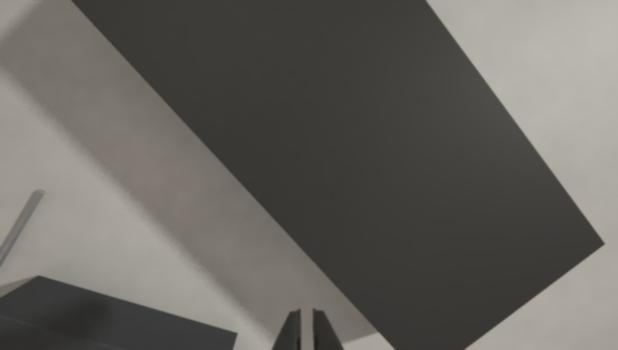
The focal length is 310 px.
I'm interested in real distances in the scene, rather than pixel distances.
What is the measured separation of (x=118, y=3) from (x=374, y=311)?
0.178m

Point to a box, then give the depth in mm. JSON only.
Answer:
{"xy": [366, 152], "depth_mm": 142}

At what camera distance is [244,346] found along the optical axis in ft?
0.674

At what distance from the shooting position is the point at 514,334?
0.685ft

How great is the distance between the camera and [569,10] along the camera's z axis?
0.176 meters

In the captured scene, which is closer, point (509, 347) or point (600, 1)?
point (600, 1)

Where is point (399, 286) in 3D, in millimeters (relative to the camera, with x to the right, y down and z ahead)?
(44, 54, 153)

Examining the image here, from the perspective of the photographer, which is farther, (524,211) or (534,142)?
(534,142)

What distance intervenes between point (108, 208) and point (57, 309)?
2.34 inches

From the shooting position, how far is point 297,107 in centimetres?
13.8

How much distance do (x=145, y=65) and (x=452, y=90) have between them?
133 millimetres

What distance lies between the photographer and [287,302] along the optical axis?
0.660 ft

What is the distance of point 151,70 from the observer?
5.26 inches

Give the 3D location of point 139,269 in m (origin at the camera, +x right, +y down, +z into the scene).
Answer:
(-0.105, 0.058, 0.195)

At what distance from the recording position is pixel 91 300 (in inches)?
7.41

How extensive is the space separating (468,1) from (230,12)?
0.432 ft

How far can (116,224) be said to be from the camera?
19.0 centimetres

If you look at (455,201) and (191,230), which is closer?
(455,201)
